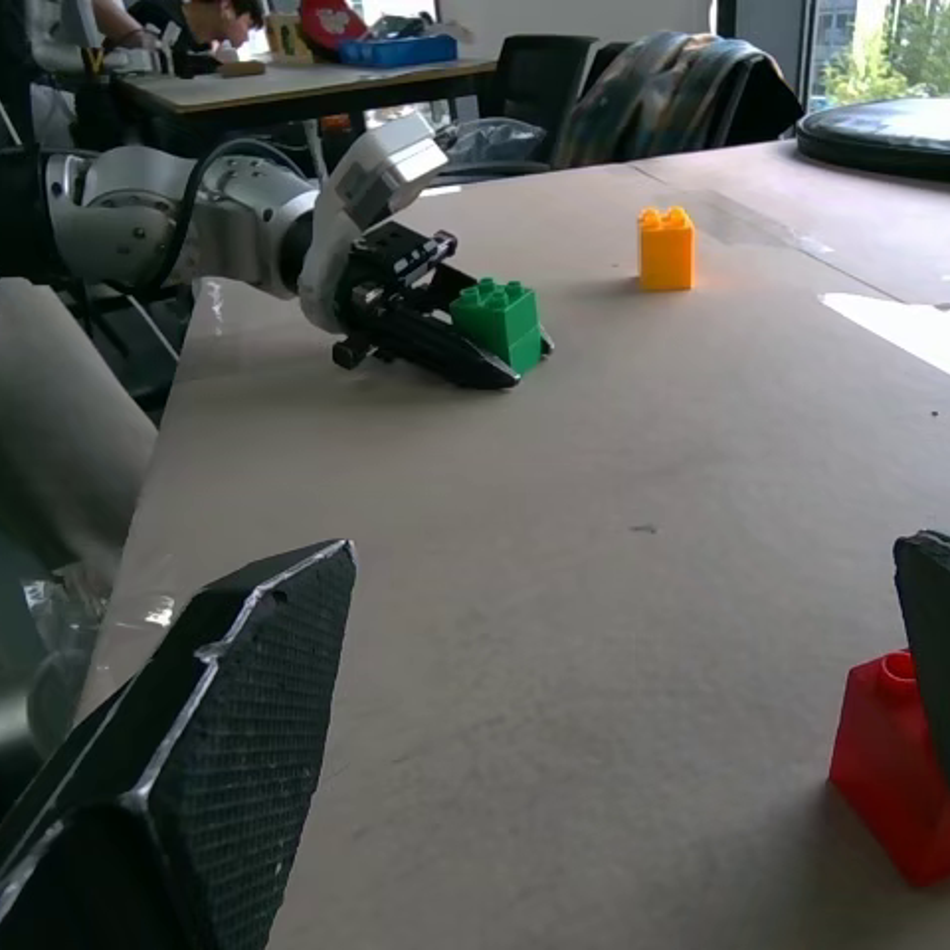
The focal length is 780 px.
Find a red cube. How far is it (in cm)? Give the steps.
Position in the image: (885, 772)
Edge pixels: (855, 669), (924, 886)
Size in pixels = √((924 - 855)² + (886 - 669)²) = 228 px
True size ≈ 4.6 cm
Depth = focal length × true size / size in pixels = 780 × 4.6 / 228 = 15.7 cm
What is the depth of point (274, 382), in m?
0.40
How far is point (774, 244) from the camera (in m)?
0.52
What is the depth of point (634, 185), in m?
0.68
